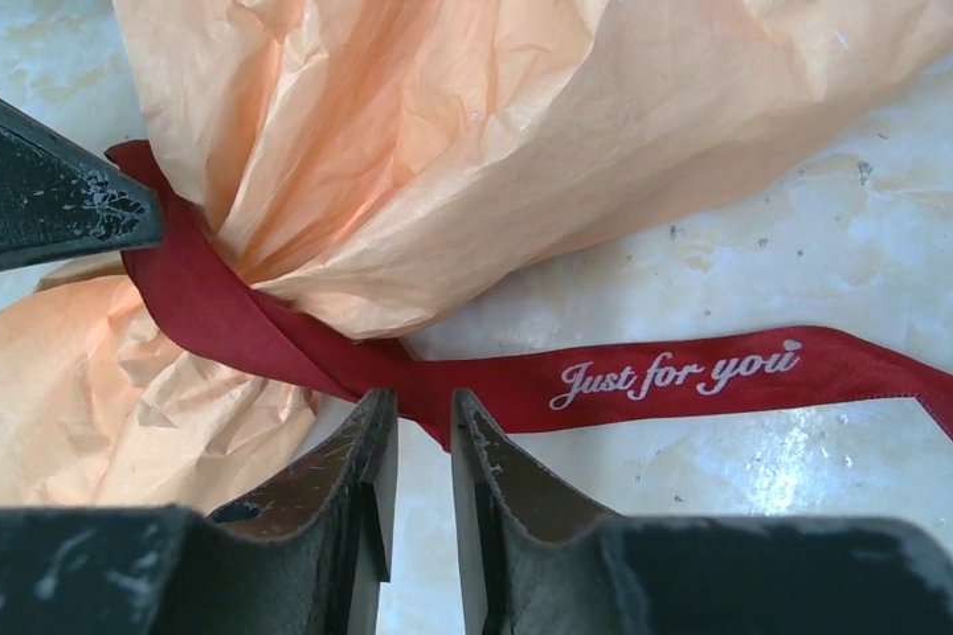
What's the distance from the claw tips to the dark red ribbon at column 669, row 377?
About 0.077 metres from the dark red ribbon at column 669, row 377.
